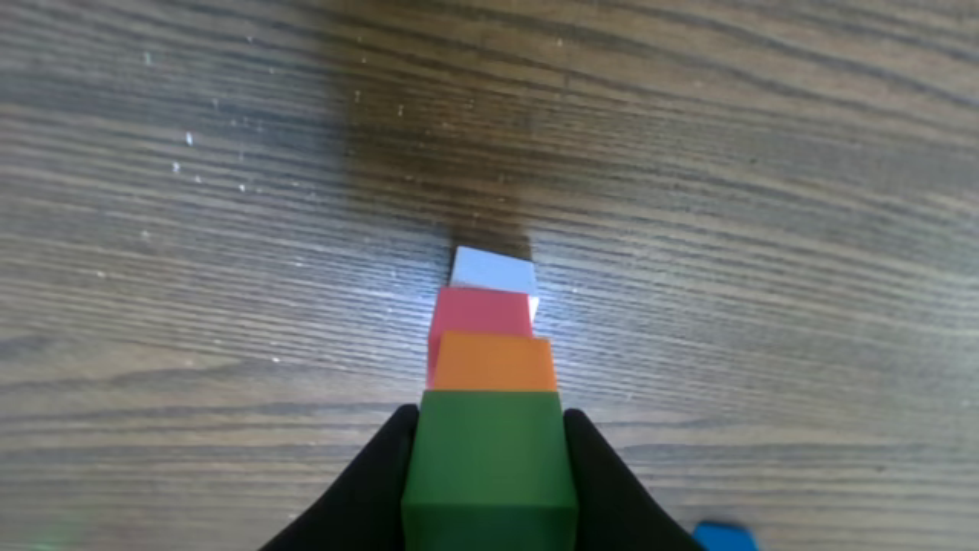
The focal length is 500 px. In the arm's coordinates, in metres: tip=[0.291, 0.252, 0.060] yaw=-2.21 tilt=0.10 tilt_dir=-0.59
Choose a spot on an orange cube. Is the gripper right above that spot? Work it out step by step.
Orange cube: at (493, 363)
Where the gripper would land: (491, 342)
Gap right in the image ≈ 0.001 m
Gap up in the image ≈ 0.011 m (as if seen from straight overhead; perspective puts the point's pixel below the landing spot)
Image right, in the arm's axes = (cos(yaw), sin(yaw)) = (cos(-2.21), sin(-2.21)) = (-0.597, -0.803)
Image up, in the arm's axes = (-sin(yaw), cos(yaw)) = (0.803, -0.597)
Move = gap right * image right + gap up * image up = 0.001 * (-0.597, -0.803) + 0.011 * (0.803, -0.597) = (0.008, -0.007) m
Goal = tip + move = (0.291, 0.252) + (0.008, -0.007) = (0.299, 0.245) m
Distance to move = sqrt(0.008^2 + (-0.007)^2) = 0.011 m
Lined up (within 0.02 m)? 0.011 < 0.02, so yes
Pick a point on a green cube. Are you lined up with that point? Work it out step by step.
Green cube: at (490, 458)
Where the gripper would land: (491, 342)
Gap right in the image ≈ 0.000 m
Gap up in the image ≈ 0.011 m (as if seen from straight overhead; perspective puts the point's pixel below the landing spot)
Image right, in the arm's axes = (cos(yaw), sin(yaw)) = (cos(-2.21), sin(-2.21)) = (-0.597, -0.803)
Image up, in the arm's axes = (-sin(yaw), cos(yaw)) = (0.803, -0.597)
Move = gap right * image right + gap up * image up = 0.000 * (-0.597, -0.803) + 0.011 * (0.803, -0.597) = (0.009, -0.007) m
Goal = tip + move = (0.291, 0.252) + (0.009, -0.007) = (0.300, 0.245) m
Distance to move = sqrt(0.009^2 + (-0.007)^2) = 0.011 m
Lined up (within 0.02 m)? 0.011 < 0.02, so yes
